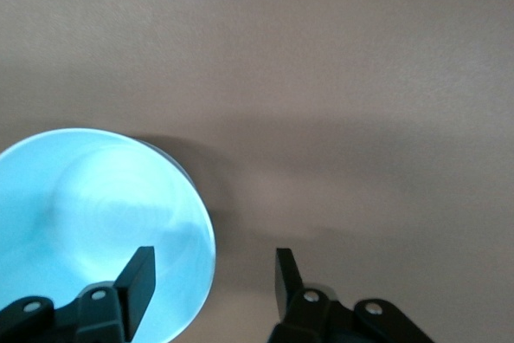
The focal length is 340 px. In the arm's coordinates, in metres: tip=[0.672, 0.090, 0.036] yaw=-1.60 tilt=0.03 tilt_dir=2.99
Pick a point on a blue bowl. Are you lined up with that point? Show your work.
Blue bowl: at (62, 208)
Where the gripper would land: (217, 261)
Offset right in the picture ≈ -0.093 m
Offset up in the picture ≈ 0.017 m
Picture right, in the arm's axes = (cos(yaw), sin(yaw)) = (cos(-1.60), sin(-1.60)) = (-0.029, -1.000)
Picture up, in the arm's axes = (-sin(yaw), cos(yaw)) = (1.000, -0.029)
Move = offset right × picture right + offset up × picture up = -0.093 × (-0.029, -1.000) + 0.017 × (1.000, -0.029) = (0.020, 0.093) m
Goal = tip + move = (0.672, 0.090) + (0.020, 0.093) = (0.692, 0.183) m
Length of the move = √(0.020² + 0.093²) = 0.095 m
Lined up (within 0.02 m)? 0.095 ≥ 0.02, so no
